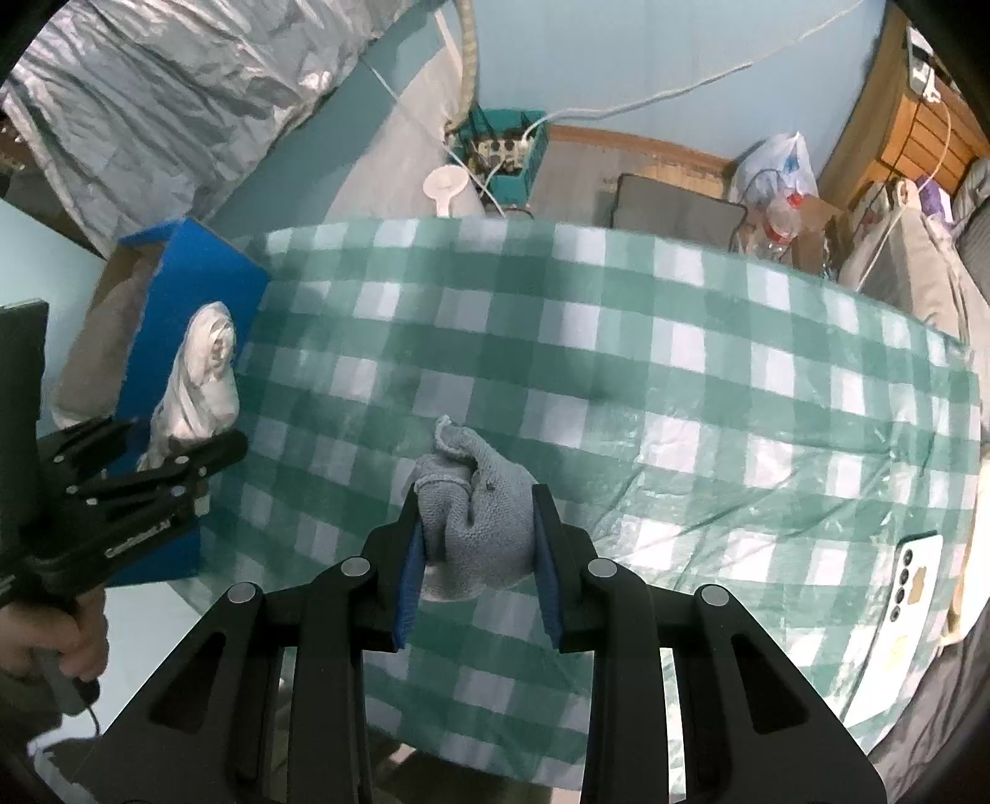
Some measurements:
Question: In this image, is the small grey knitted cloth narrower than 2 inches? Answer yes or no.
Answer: yes

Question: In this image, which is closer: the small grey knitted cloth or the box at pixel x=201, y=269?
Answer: small grey knitted cloth

